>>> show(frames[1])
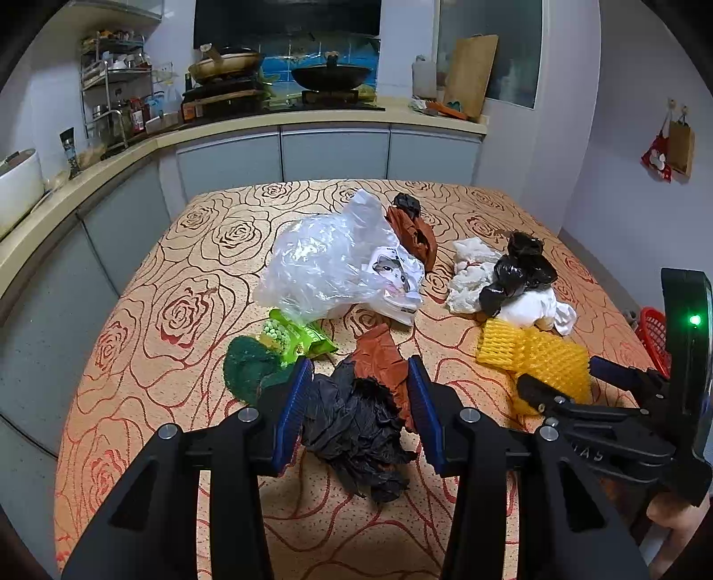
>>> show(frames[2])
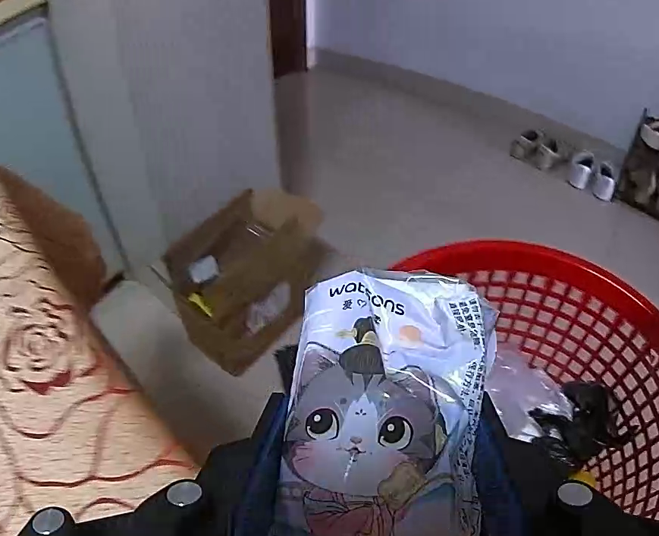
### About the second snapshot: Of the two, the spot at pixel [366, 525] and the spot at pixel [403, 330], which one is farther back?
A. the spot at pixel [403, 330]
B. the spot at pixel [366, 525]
A

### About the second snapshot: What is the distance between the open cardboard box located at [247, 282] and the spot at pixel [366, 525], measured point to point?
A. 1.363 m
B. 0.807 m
B

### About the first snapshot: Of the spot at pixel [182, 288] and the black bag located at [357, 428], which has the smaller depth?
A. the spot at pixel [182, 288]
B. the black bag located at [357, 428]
B

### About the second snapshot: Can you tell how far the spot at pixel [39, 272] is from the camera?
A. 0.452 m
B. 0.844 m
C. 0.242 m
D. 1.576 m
C

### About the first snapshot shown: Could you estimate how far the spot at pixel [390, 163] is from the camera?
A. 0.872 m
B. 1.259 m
A

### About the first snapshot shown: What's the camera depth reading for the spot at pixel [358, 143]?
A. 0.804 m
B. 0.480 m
A

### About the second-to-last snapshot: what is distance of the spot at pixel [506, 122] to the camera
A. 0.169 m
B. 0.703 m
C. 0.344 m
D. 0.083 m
B

